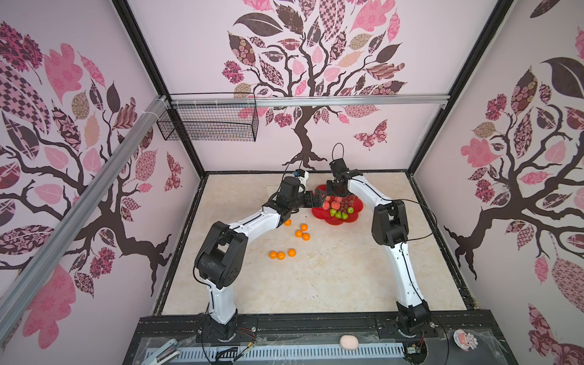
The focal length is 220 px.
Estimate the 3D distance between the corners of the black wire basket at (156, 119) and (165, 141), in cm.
8.4
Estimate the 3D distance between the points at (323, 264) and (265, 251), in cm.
25.3
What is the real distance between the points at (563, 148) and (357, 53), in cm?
66.0
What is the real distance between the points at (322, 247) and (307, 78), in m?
0.700
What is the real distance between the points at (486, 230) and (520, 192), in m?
0.192
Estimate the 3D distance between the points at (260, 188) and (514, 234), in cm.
100.4
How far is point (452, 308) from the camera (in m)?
0.800
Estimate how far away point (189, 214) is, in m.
1.118
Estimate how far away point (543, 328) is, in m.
0.623
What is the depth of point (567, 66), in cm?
55.3
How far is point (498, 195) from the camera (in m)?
0.744
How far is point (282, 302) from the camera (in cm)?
81.6
